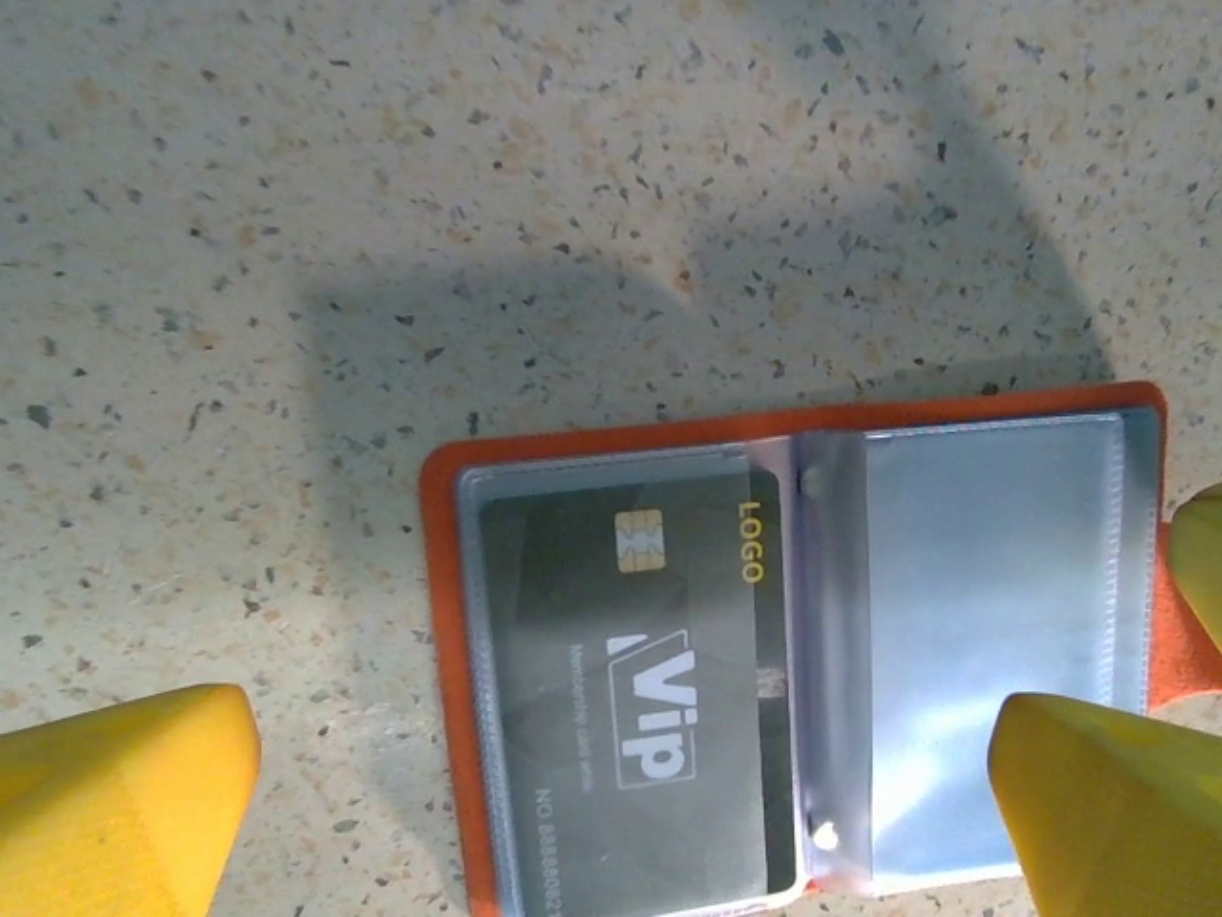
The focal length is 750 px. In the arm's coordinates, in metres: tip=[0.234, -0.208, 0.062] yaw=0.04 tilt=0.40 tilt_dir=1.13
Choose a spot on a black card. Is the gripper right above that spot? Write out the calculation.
Black card: pixel (629, 707)
Going straight down, the gripper lands at: (577, 620)
Error right in the picture ~ 0.009 m
Error up in the picture ~ -0.017 m
Picture right, in the arm's axes = (cos(yaw), sin(yaw)) = (cos(0.04), sin(0.04)) = (0.999, 0.040)
Picture up, in the arm's axes = (-sin(yaw), cos(yaw)) = (-0.040, 0.999)
Move = error right * picture right + error up * picture up = 0.009 * (0.999, 0.040) + (-0.017) * (-0.040, 0.999) = (0.010, -0.017) m
New position = tip + move = (0.234, -0.208) + (0.010, -0.017) = (0.244, -0.225) m
Length of the move = sqrt(0.010**2 + (-0.017)**2) = 0.01972 m
Lined up (within 0.02 m)? 0.01972 < 0.02, so yes
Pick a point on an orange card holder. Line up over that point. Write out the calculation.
Orange card holder: pixel (443, 629)
Going straight down, the gripper lands at: (577, 620)
Error right in the picture ~ -0.024 m
Error up in the picture ~ -0.003 m
Picture right, in the arm's axes = (cos(yaw), sin(yaw)) = (cos(0.04), sin(0.04)) = (0.999, 0.040)
Picture up, in the arm's axes = (-sin(yaw), cos(yaw)) = (-0.040, 0.999)
Move = error right * picture right + error up * picture up = -0.024 * (0.999, 0.040) + (-0.003) * (-0.040, 0.999) = (-0.024, -0.004) m
New position = tip + move = (0.234, -0.208) + (-0.024, -0.004) = (0.210, -0.212) m
Length of the move = sqrt((-0.024)**2 + (-0.004)**2) = 0.024 m
Lined up to begin with (within 0.02 m)? 0.024 >= 0.02, so no
